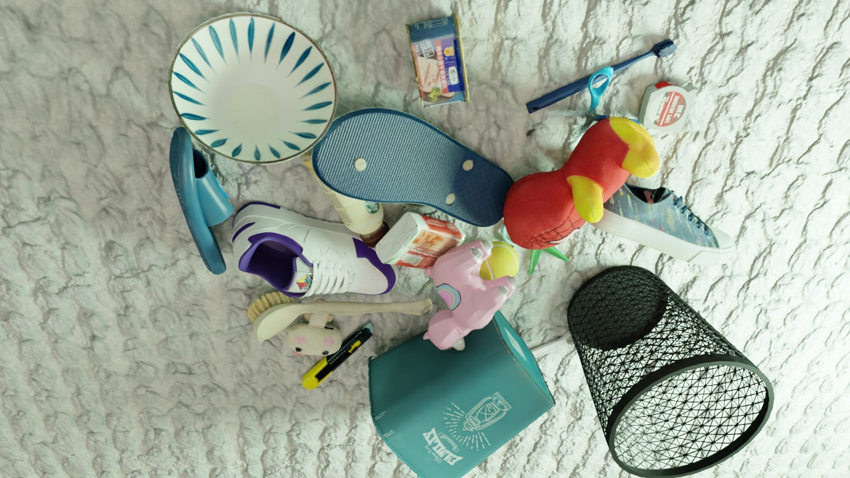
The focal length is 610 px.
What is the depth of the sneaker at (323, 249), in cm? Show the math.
Edges: (231, 235), (395, 283)
Actual span parallel to the image plane ≈ 23.0 cm
Span in pixels = √((395 - 231)² + (283 - 235)²) = 171 px
Distance from the camera = focal length · actual span / span in pixels = 610 · 23.0 / 171 = 82.0 cm
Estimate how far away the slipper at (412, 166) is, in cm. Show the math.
Edges: (318, 142), (511, 185)
Actual span parallel to the image plane ≈ 25.2 cm
Span in pixels = √((511 - 318)² + (185 - 142)²) = 198 px
Distance from the camera = focal length · actual span / span in pixels = 610 · 25.2 / 198 = 77.6 cm
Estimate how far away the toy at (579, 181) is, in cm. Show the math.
Edges: (510, 239), (650, 134)
Actual span parallel to the image plane ≈ 22.2 cm
Span in pixels = √((650 - 510)² + (239 - 134)²) = 175 px
Distance from the camera = focal length · actual span / span in pixels = 610 · 22.2 / 175 = 77.4 cm
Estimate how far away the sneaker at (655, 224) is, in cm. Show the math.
Edges: (606, 202), (734, 249)
Actual span parallel to the image plane ≈ 19.0 cm
Span in pixels = √((734 - 606)² + (249 - 202)²) = 136 px
Distance from the camera = focal length · actual span / span in pixels = 610 · 19.0 / 136 = 85.2 cm
